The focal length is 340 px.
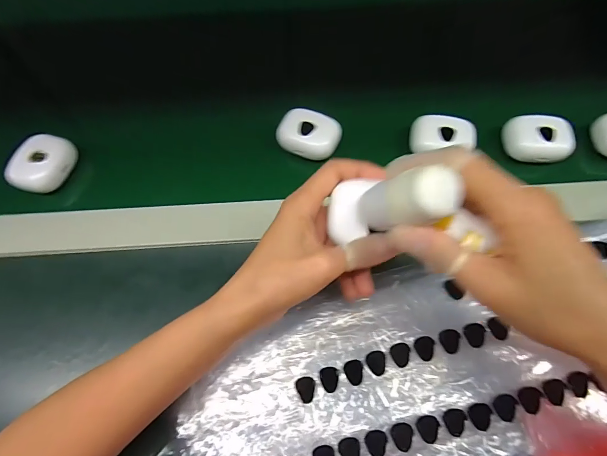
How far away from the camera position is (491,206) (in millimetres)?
156

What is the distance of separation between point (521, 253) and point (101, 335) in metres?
0.31

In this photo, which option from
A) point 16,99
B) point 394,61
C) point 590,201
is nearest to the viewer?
point 590,201

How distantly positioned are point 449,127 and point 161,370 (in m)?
0.32

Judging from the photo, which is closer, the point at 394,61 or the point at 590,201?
the point at 590,201

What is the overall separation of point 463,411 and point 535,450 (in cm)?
5.4

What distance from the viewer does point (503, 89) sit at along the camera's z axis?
2.627ft

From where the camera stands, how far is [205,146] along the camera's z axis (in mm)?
925

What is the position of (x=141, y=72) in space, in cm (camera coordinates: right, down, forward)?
(-36.6, -35.1, 76.1)

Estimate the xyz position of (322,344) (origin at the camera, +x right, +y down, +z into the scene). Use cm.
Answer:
(1.5, 9.1, 26.4)

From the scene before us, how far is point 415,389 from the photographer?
0.25 meters

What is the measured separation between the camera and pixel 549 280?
0.15 m

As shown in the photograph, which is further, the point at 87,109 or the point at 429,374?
the point at 87,109

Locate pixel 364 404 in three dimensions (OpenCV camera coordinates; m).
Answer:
(0.045, 0.130, 0.247)

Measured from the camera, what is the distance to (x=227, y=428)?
240 millimetres

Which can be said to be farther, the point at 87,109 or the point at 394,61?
the point at 394,61

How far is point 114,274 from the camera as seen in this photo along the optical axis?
30.0cm

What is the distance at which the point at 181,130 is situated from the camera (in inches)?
34.26

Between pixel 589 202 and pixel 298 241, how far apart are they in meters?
0.24

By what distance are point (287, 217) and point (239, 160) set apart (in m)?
0.82

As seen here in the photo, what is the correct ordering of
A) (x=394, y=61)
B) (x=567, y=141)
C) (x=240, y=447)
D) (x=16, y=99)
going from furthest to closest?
(x=394, y=61) → (x=16, y=99) → (x=567, y=141) → (x=240, y=447)

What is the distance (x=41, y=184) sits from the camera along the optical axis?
32.2 cm

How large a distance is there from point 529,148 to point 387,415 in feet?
0.90
